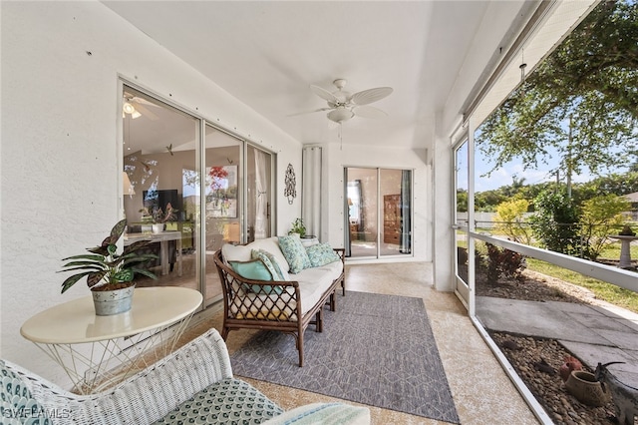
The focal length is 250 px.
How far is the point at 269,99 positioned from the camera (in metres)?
3.26

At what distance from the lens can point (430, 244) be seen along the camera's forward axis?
5.88m

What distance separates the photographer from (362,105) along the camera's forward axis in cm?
265

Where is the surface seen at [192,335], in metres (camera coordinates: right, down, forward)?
(-1.18, 1.16, 2.38)

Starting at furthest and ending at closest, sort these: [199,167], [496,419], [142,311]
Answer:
[199,167], [496,419], [142,311]

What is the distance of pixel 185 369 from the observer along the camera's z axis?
961mm

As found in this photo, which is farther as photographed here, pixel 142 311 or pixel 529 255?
pixel 529 255

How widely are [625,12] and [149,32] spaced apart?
2868 mm

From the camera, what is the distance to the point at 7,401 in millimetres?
557

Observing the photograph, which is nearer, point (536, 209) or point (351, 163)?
point (536, 209)

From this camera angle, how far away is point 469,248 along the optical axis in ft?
9.09

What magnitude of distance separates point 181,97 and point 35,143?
1262 mm

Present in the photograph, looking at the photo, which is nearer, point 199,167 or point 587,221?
point 587,221

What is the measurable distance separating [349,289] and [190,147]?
2821mm

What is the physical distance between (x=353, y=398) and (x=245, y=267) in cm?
121

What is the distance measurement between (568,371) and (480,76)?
6.82 ft

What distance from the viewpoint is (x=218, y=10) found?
1.85 m

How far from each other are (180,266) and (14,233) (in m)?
1.39

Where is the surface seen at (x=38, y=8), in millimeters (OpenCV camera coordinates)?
(-1634, -1187, 1475)

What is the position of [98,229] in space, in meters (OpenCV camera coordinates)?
(-1.55, 0.12, 1.78)

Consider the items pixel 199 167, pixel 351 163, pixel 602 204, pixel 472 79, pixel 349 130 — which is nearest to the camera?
pixel 602 204

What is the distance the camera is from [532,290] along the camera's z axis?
5.64 feet

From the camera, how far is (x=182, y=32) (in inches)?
81.7
